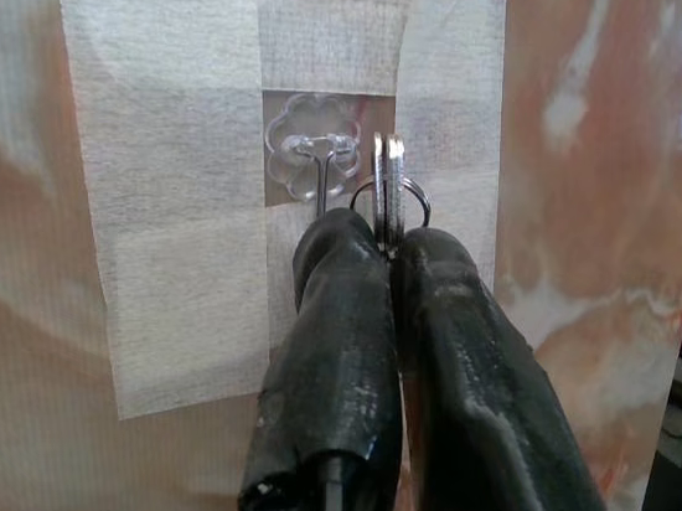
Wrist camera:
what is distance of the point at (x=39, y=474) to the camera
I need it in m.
The camera sees the point at (x=39, y=474) at a depth of 0.104 meters.
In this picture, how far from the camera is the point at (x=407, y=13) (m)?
From where the picture was taken, the point at (x=407, y=13) is about 0.111 meters away.
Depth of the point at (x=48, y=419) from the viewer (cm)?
The point at (x=48, y=419) lies at roughly 10.2 centimeters from the camera.
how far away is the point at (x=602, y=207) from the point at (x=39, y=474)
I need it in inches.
The estimated distance from the point at (x=602, y=207) to the point at (x=39, y=474) is 6.7 inches.
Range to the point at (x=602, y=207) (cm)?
From the lens, the point at (x=602, y=207) is about 16.1 centimeters away.
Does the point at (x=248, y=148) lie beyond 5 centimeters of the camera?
Yes
